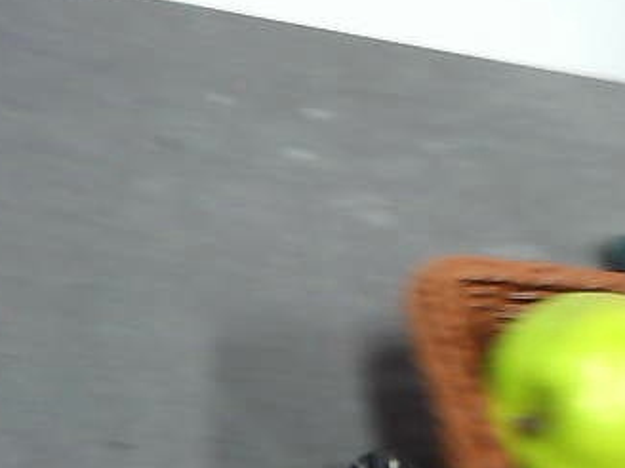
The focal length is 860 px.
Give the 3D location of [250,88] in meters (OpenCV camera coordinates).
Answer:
(-0.040, -0.096, 0.590)

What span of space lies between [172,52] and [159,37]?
2.5 centimetres

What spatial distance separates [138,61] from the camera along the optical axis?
589mm

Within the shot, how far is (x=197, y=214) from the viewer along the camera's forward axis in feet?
1.421

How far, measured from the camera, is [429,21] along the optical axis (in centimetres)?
75.3

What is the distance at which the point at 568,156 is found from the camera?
0.608 meters

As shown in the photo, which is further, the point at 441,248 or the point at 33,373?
the point at 441,248

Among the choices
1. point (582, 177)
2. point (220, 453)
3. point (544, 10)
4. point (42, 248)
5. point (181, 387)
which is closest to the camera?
point (220, 453)

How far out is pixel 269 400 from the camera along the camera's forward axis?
1.055ft

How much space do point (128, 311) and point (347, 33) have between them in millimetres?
451

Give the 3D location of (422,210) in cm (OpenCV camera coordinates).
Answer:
(6.2, -1.4, 48.8)

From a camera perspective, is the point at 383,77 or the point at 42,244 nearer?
the point at 42,244

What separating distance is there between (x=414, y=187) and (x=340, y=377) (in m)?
0.197

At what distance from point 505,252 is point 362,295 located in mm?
108

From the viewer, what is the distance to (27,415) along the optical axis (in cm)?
29.3

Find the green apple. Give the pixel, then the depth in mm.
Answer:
(601,402), 241 mm

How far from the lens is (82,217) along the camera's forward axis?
16.09 inches

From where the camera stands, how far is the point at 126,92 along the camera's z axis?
1.786 ft
